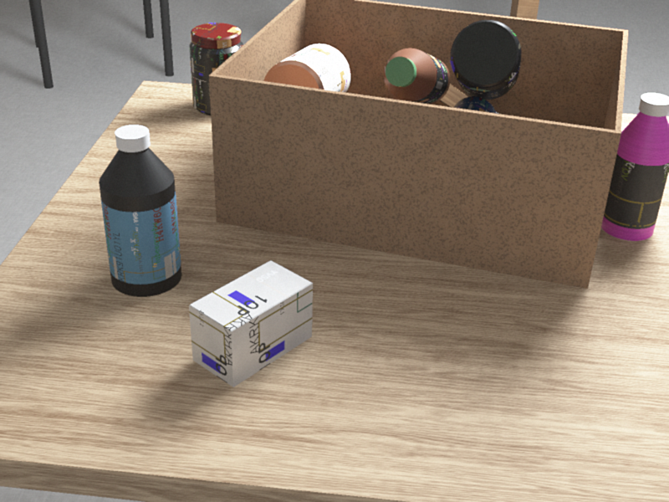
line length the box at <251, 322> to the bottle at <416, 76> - 340 millimetres
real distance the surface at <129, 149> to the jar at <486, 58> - 376 millimetres
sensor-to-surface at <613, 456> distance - 711 millimetres
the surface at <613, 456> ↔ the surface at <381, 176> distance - 352 millimetres
